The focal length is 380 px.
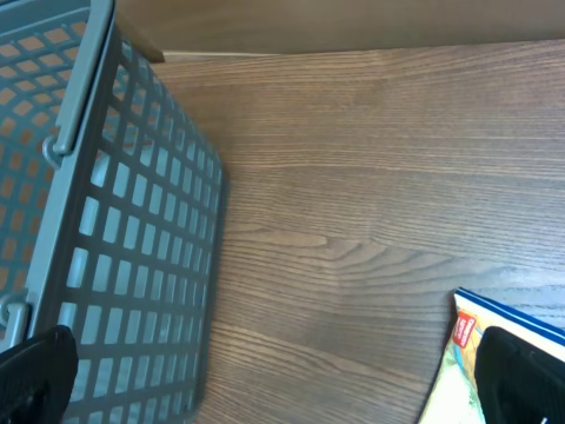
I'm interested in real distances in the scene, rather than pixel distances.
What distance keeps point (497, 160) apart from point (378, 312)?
0.201m

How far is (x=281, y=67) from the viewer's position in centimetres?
54.5

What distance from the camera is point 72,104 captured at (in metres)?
0.233

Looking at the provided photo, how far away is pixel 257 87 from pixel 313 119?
109mm

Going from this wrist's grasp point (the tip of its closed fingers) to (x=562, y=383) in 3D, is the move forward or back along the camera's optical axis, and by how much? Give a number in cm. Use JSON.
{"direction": "back", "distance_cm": 2.9}

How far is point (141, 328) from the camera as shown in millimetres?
313

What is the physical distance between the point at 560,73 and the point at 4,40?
568 mm

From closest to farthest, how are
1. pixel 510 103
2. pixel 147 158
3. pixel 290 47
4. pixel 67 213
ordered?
pixel 67 213 → pixel 147 158 → pixel 510 103 → pixel 290 47

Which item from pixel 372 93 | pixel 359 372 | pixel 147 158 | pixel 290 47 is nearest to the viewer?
pixel 147 158

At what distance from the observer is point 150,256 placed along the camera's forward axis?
325mm

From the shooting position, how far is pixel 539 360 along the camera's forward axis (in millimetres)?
73

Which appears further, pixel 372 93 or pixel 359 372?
pixel 372 93

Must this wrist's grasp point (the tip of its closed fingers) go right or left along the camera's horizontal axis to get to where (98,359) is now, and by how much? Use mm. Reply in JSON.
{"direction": "left", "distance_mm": 127}

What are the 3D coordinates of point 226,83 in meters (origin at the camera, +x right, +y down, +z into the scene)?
(-0.085, -0.194, 0.573)

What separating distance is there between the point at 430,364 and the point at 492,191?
185 mm

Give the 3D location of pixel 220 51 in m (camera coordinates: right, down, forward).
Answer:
(-0.099, -0.256, 0.605)

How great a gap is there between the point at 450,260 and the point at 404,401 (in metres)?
0.143

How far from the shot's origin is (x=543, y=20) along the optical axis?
41.0 cm

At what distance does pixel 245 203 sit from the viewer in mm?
496

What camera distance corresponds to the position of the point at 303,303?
1.407 feet

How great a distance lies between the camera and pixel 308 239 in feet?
1.478

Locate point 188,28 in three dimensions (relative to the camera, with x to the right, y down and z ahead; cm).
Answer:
(-14.8, -28.9, 59.7)

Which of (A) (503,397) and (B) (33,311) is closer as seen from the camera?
(A) (503,397)

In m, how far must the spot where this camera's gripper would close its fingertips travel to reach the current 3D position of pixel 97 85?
0.224

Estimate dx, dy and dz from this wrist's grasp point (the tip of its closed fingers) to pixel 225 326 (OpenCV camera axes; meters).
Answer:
(-0.064, 0.103, 0.357)

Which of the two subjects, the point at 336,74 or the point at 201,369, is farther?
the point at 336,74

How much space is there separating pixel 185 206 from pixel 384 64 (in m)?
0.309
